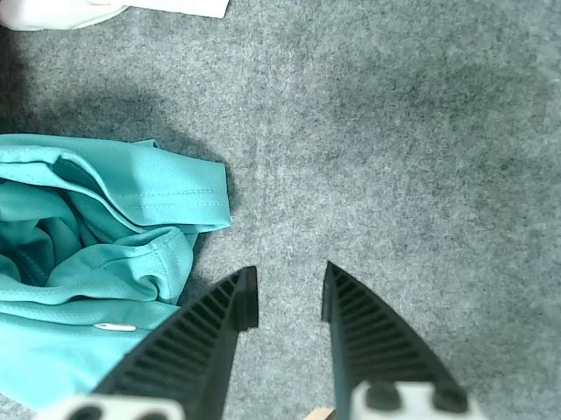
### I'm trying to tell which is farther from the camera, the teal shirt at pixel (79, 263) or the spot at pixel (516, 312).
The spot at pixel (516, 312)

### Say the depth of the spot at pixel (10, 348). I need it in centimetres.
Approx. 21.1 centimetres

